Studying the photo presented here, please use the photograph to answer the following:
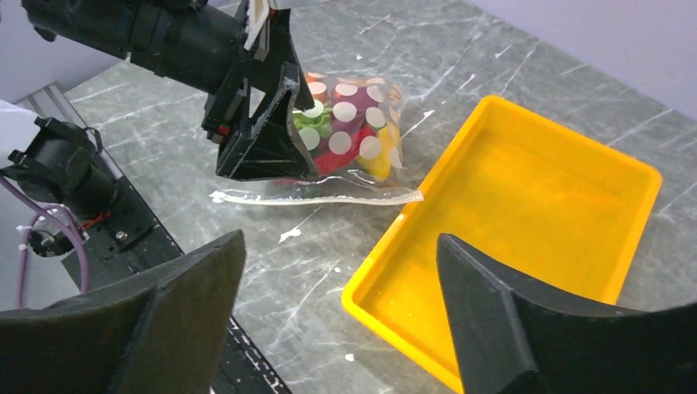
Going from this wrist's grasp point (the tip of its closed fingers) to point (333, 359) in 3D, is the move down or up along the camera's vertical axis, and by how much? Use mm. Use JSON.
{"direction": "down", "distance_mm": 173}

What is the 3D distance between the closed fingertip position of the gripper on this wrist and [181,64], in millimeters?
173

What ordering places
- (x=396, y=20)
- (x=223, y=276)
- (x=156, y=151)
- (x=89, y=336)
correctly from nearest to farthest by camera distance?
1. (x=89, y=336)
2. (x=223, y=276)
3. (x=156, y=151)
4. (x=396, y=20)

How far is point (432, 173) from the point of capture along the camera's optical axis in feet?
1.50

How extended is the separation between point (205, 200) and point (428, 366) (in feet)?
1.23

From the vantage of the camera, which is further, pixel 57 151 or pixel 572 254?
pixel 572 254

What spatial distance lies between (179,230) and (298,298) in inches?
7.90

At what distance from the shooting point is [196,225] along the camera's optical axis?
504 mm

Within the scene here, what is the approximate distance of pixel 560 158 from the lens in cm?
51.1

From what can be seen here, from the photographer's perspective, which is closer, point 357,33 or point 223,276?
point 223,276

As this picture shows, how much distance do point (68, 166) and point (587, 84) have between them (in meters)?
0.78

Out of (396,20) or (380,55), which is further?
(396,20)

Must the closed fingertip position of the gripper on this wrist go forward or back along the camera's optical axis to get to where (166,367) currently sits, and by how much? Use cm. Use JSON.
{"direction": "back", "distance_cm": 6.2}

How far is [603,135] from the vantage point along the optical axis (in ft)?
1.82

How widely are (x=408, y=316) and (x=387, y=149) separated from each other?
0.681 ft

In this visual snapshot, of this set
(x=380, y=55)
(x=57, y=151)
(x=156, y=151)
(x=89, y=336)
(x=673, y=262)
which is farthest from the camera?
(x=380, y=55)

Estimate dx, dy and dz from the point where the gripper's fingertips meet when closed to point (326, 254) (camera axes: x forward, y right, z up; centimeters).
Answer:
(32.7, -3.2, -6.1)

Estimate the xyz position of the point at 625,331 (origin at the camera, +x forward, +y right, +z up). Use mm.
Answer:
(46, 35, -18)

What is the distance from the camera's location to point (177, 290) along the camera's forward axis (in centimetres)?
9.2

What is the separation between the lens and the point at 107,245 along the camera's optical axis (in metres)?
0.48

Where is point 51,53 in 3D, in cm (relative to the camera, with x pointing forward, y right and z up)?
(62.1, -53.4, 25.0)

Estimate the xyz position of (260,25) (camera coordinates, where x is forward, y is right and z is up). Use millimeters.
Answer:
(221, -59, 106)

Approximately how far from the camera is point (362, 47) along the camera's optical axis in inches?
26.26

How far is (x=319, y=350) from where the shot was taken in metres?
0.42

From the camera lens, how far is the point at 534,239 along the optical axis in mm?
475

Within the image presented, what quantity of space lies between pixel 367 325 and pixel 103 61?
68.7 cm

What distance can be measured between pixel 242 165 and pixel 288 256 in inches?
9.25
